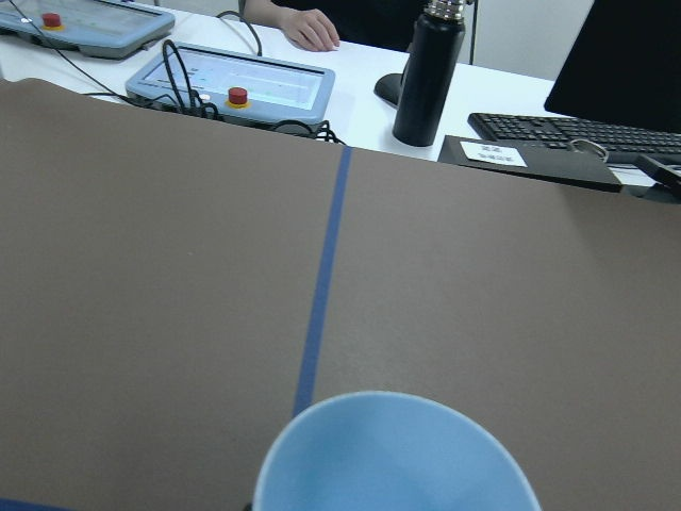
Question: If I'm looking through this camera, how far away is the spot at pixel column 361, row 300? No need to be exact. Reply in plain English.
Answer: From where the picture was taken, the spot at pixel column 361, row 300 is about 0.36 m away.

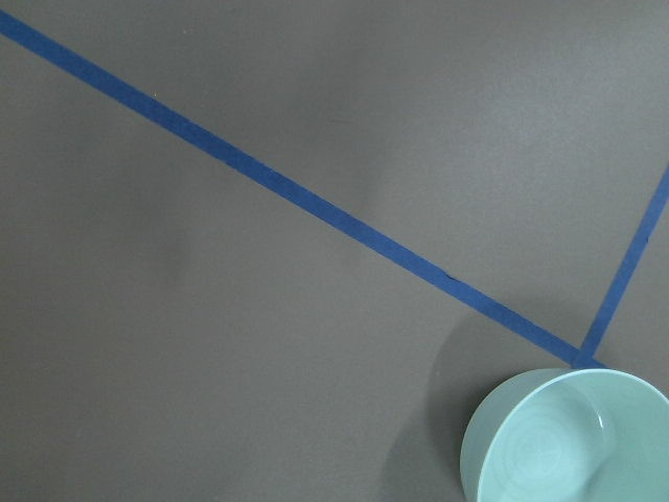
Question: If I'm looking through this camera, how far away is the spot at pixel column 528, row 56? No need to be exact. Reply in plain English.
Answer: From where the picture was taken, the spot at pixel column 528, row 56 is about 0.27 m away.

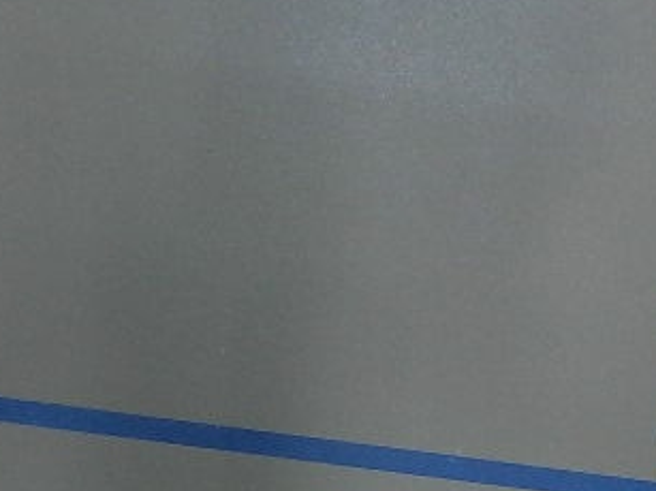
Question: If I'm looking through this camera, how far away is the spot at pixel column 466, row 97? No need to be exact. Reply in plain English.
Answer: From where the picture was taken, the spot at pixel column 466, row 97 is about 0.43 m away.

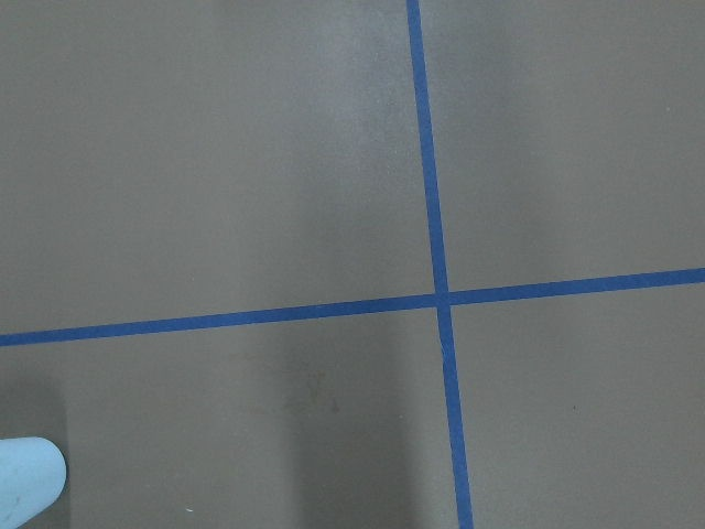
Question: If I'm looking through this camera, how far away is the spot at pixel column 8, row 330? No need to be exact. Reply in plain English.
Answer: From where the picture was taken, the spot at pixel column 8, row 330 is about 0.43 m away.

